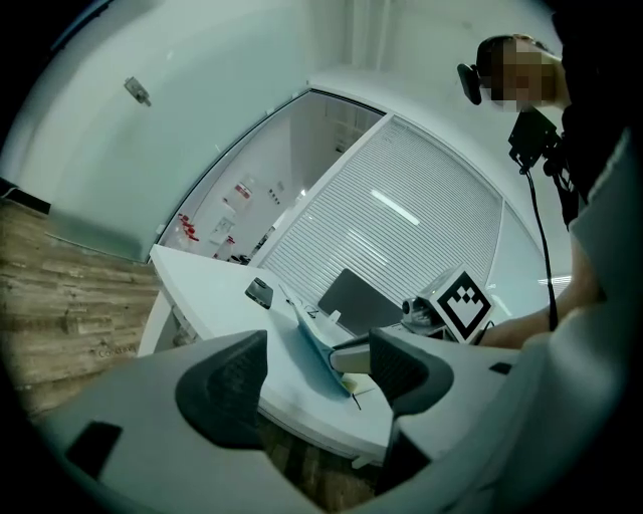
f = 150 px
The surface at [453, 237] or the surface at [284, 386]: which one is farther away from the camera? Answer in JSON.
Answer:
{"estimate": "surface at [453, 237]"}
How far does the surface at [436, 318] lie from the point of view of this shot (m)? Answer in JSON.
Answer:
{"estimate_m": 0.127}
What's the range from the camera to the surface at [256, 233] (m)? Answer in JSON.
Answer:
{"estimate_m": 2.603}
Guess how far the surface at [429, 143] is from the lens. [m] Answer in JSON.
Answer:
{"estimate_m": 0.925}
